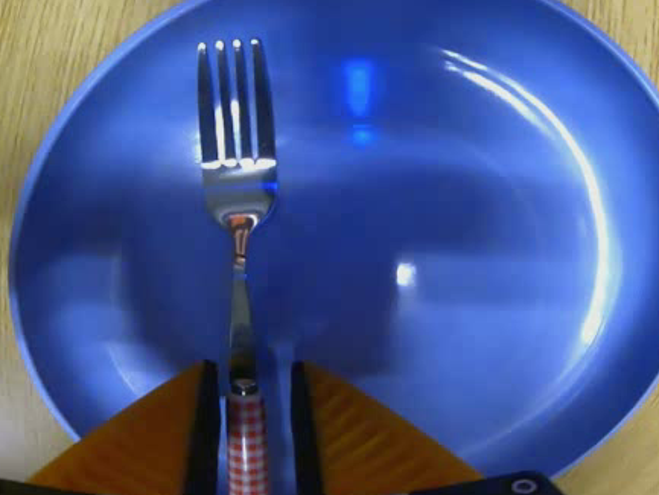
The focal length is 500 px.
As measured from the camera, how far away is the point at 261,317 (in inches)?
6.03

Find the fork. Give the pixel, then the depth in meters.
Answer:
[238, 213], 0.139 meters

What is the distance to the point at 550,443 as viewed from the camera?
155 millimetres

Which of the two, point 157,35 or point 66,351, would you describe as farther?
point 66,351

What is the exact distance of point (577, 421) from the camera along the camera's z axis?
6.02 inches

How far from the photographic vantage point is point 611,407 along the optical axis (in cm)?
14.7

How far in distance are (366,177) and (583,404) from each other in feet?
0.40

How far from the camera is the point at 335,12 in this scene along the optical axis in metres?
0.11

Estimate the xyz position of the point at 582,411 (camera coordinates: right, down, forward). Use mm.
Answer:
(91, 70, 153)

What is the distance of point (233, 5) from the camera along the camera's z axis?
107mm

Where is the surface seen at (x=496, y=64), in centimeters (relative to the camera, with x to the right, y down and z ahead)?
(4.9, -5.7, 12.7)

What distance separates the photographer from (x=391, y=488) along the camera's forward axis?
87 millimetres

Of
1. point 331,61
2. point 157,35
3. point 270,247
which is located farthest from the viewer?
point 270,247

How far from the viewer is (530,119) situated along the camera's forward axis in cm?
13.4

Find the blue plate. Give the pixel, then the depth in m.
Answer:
[487, 213], 0.144 m

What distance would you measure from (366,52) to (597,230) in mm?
96

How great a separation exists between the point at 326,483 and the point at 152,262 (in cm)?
9.1

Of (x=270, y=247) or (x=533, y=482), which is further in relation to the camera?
(x=270, y=247)

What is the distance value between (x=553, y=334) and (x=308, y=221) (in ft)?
0.31
